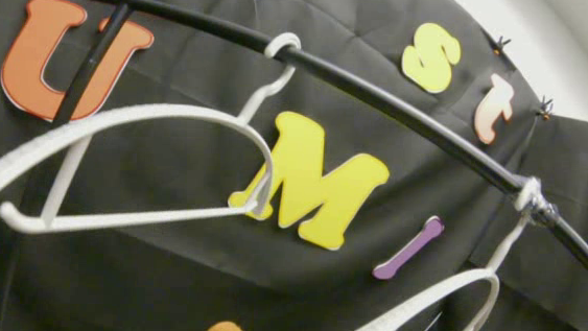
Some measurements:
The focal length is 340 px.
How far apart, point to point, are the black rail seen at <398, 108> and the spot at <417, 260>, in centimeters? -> 80.7 centimeters
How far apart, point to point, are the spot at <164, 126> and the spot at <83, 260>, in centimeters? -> 39.6 centimeters
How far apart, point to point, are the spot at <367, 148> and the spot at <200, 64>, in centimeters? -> 42.8 centimeters
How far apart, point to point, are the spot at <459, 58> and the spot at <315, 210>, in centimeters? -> 63.4 centimeters
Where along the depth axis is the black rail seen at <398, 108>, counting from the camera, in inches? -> 8.6 inches
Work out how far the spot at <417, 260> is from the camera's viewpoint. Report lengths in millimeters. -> 889 millimeters
